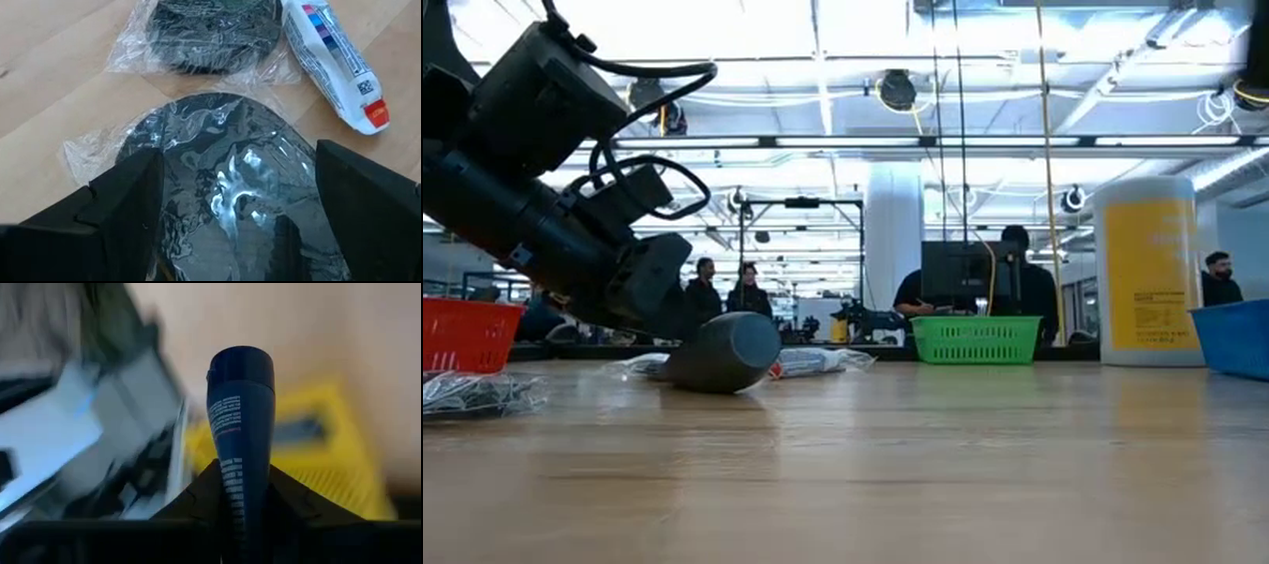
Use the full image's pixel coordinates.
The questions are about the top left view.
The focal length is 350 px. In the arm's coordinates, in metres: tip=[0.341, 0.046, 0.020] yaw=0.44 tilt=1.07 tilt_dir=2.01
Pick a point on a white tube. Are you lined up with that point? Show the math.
White tube: pixel (330, 56)
Where the gripper would land if it went straight down: (233, 183)
Gap right in the picture: about 0.041 m
Gap up in the picture: about 0.048 m
Picture right, in the arm's axes = (cos(yaw), sin(yaw)) = (cos(0.44), sin(0.44)) = (0.905, 0.426)
Picture up, in the arm's axes = (-sin(yaw), cos(yaw)) = (-0.426, 0.905)
Move = gap right * picture right + gap up * picture up = 0.041 * (0.905, 0.426) + 0.048 * (-0.426, 0.905) = (0.017, 0.061) m
Target = tip + move = (0.341, 0.046) + (0.017, 0.061) = (0.358, 0.107) m
Length of the move = sqrt(0.017^2 + 0.061^2) = 0.063 m
Lined up (within 0.02 m)? 0.063 >= 0.02, so no
